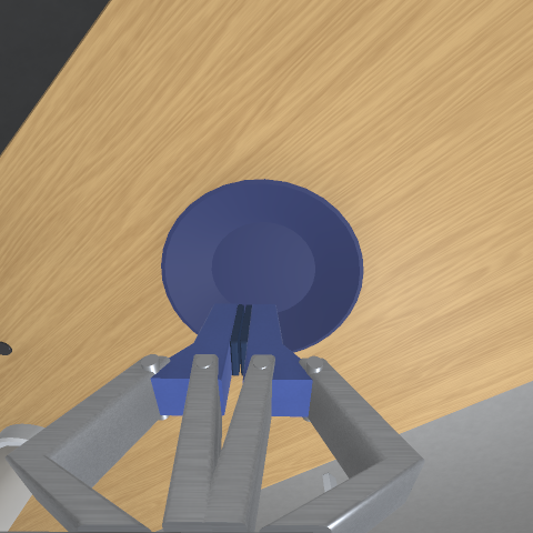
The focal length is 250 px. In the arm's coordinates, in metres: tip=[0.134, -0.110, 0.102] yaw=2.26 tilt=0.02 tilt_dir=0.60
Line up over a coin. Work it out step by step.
Coin: pixel (1, 348)
Spot straight below the gripper: (259, 232)
Gap right in the picture ≈ -0.273 m
Gap up in the picture ≈ -0.135 m
Picture right, in the arm's axes = (cos(yaw), sin(yaw)) = (cos(2.26), sin(2.26)) = (-0.636, 0.772)
Picture up, in the arm's axes = (-sin(yaw), cos(yaw)) = (-0.772, -0.636)
Move = gap right · picture right + gap up · picture up = -0.273 · (-0.636, 0.772) + (-0.135) · (-0.772, -0.636) = (0.278, -0.125) m
New position = tip + move = (0.134, -0.110) + (0.278, -0.125) = (0.412, -0.235) m
Length of the move = √(0.278² + (-0.125)²) = 0.305 m
Lined up already (within 0.02 m)? 0.305 ≥ 0.02, so no
